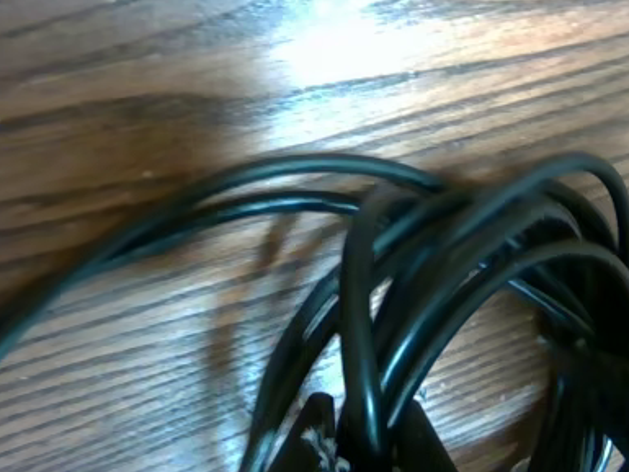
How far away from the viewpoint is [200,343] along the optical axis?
12.1 centimetres

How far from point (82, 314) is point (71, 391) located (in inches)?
0.71

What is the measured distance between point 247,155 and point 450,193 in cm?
4.4

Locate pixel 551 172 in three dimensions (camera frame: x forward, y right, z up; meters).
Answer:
(0.121, 0.056, 0.015)

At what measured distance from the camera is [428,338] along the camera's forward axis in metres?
0.086

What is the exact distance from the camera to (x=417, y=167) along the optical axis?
0.120 m

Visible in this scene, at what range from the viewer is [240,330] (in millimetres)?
123

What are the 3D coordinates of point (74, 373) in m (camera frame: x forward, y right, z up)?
(0.117, -0.050, -0.029)

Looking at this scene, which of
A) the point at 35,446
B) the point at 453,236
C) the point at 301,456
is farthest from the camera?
the point at 35,446

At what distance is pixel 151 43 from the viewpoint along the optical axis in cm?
10.1

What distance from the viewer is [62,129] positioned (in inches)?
4.02

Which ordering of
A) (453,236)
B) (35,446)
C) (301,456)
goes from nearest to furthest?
(301,456) → (453,236) → (35,446)

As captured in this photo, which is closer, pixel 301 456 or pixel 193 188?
pixel 301 456

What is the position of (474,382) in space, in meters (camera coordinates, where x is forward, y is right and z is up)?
(0.144, 0.045, -0.041)

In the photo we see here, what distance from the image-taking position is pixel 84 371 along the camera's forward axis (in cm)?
11.7

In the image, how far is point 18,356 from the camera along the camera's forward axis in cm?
11.3

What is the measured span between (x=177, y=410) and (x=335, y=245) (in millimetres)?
52

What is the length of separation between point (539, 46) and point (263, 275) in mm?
83

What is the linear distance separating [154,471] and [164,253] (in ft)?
0.177

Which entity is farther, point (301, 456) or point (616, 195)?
point (616, 195)

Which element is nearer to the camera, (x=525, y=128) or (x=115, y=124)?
(x=115, y=124)

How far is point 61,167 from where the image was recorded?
10.4 centimetres

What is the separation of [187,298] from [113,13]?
57mm
